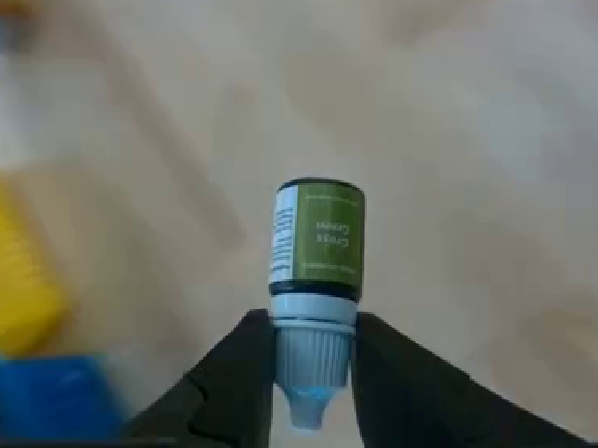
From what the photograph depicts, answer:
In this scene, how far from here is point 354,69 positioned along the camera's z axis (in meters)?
0.18

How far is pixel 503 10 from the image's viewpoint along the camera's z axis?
0.538 ft

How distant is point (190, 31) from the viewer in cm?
20.9

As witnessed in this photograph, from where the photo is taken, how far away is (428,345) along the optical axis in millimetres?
179

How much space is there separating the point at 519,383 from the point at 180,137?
0.15m

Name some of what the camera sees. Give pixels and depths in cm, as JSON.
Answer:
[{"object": "small bottle", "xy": [314, 271], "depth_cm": 9.9}]

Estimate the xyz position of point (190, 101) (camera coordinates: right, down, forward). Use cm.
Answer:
(-4.5, -5.0, 21.2)

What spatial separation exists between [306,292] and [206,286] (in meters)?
0.12

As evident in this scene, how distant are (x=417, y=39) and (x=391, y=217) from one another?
5.9 cm

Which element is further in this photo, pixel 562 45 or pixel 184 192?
pixel 184 192

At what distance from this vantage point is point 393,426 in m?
0.08

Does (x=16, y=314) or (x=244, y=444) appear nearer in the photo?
(x=244, y=444)

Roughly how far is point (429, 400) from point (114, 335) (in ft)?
0.66

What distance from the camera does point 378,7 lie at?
0.18 m

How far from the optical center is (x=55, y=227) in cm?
24.9

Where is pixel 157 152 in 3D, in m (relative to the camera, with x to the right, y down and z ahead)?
(-0.061, -0.031, 0.220)

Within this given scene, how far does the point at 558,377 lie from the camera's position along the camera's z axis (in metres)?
0.16

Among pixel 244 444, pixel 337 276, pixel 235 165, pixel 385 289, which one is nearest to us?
pixel 244 444
